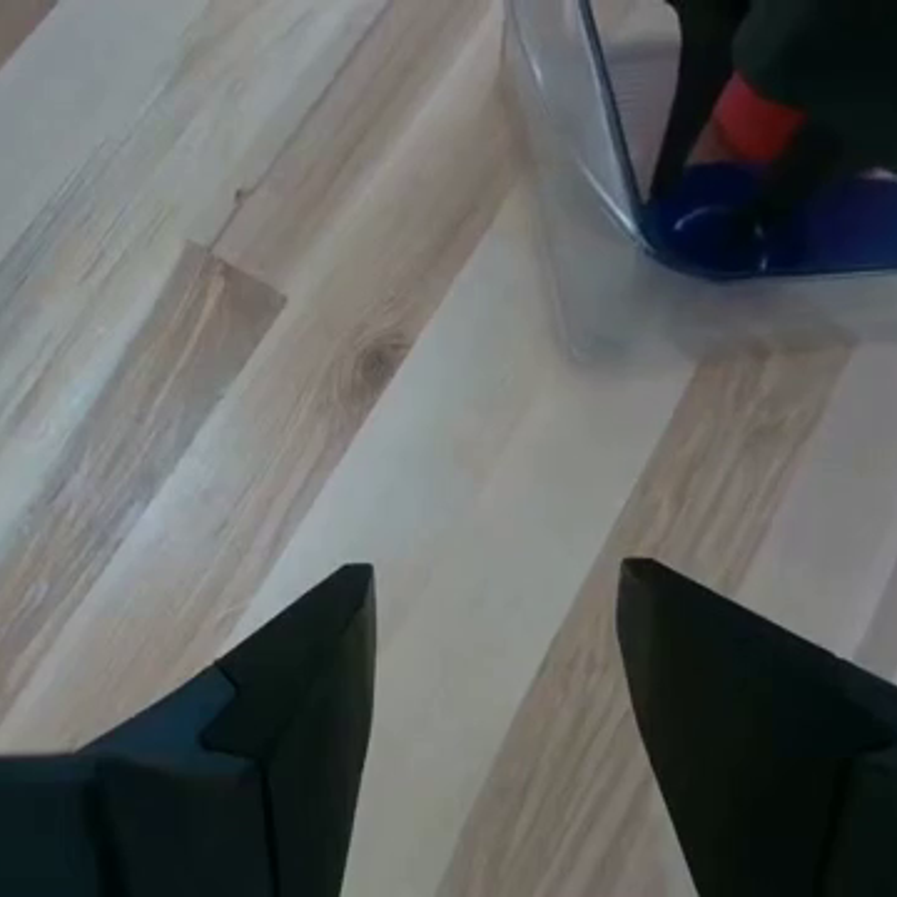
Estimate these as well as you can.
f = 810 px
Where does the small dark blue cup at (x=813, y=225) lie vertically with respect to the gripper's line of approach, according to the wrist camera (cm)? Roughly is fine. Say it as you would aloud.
up: four centimetres
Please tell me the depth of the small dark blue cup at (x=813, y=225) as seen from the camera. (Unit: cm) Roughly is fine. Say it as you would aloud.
twenty-eight centimetres
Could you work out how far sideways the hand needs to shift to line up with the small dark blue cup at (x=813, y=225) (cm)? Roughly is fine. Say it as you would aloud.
right: thirteen centimetres
